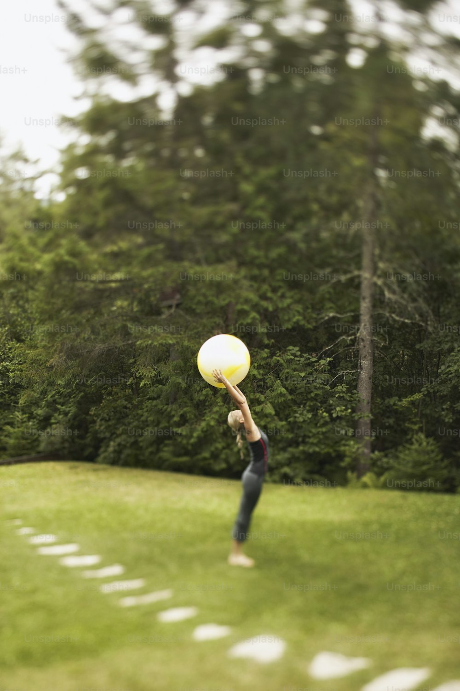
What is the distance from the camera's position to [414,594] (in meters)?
5.57

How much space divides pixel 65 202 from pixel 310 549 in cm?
880

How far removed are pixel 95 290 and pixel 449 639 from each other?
9439 mm

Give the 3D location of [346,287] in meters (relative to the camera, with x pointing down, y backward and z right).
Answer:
(-1.22, -12.84, 2.43)

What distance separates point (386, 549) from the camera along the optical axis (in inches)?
263

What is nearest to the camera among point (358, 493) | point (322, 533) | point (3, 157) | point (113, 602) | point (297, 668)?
point (297, 668)

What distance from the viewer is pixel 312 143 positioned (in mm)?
11742

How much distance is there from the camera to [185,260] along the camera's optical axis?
40.9 feet

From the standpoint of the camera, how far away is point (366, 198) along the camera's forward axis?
11820 mm

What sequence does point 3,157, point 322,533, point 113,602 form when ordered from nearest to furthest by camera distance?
point 113,602, point 322,533, point 3,157

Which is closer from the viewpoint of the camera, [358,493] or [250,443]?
[250,443]

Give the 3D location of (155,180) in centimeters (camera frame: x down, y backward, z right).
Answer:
(-331, -1230, -150)

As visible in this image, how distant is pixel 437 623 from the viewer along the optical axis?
5008 mm

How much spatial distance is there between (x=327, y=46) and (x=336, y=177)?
2.37m

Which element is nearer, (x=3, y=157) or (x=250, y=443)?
(x=250, y=443)

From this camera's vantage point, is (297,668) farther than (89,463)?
No

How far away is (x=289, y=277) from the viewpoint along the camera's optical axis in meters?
12.6

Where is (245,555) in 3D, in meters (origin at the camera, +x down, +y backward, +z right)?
(2.19, -6.39, 0.17)

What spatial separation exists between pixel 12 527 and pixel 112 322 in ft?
18.8

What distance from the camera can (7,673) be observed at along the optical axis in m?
4.26

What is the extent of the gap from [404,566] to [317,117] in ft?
27.8

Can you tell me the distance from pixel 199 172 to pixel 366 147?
131 inches

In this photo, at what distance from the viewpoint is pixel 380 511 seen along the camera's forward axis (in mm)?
8086
